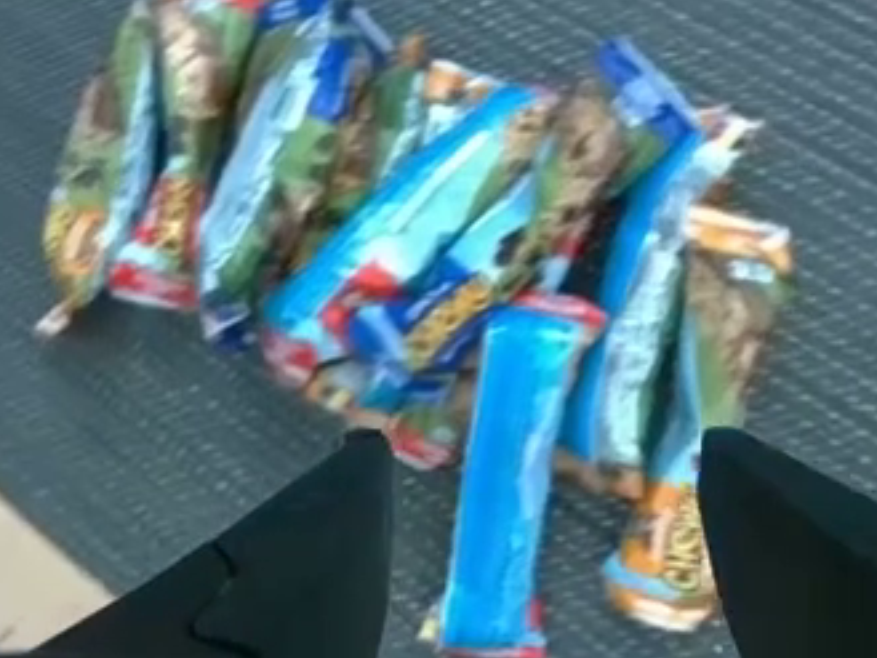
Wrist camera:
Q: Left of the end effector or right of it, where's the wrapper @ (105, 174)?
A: Left
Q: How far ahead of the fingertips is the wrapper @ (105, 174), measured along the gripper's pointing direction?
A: 0.234 m
